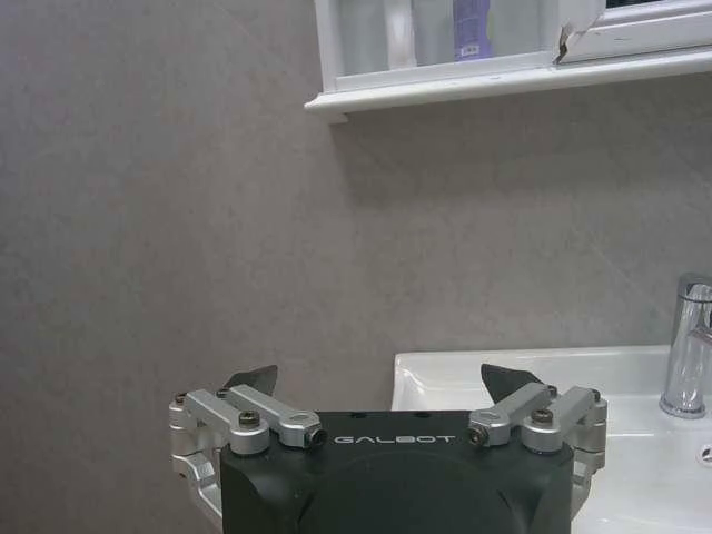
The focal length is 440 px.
- How far from the camera would you say the faucet at (690, 346) is?
(A) 27.3 cm (B) 55.5 cm (C) 112.8 cm (D) 229.5 cm
- (B) 55.5 cm
- How far from the camera would you say point (204, 41) is?
(A) 37.0 cm (B) 113.0 cm (C) 64.6 cm
- (C) 64.6 cm
- How far from the camera would you say the purple bottle at (473, 27) is?
(A) 97.4 cm (B) 27.7 cm (C) 182.6 cm (D) 51.9 cm
- (D) 51.9 cm
- How far from the camera would you say point (114, 116) is?
(A) 263.2 cm (B) 69.2 cm (C) 513.3 cm (D) 135.0 cm
- (B) 69.2 cm
- How far from the camera would you say point (593, 101) is?
(A) 91.3 cm (B) 58.5 cm
- (B) 58.5 cm
- How far from the camera would you say point (528, 81) is?
(A) 27.0 cm (B) 14.9 cm (C) 49.1 cm (D) 89.1 cm
- (C) 49.1 cm
- What's the distance from my viewpoint to point (261, 280)?
(A) 46.4 cm (B) 30.1 cm (C) 110.4 cm (D) 71.6 cm
- (D) 71.6 cm
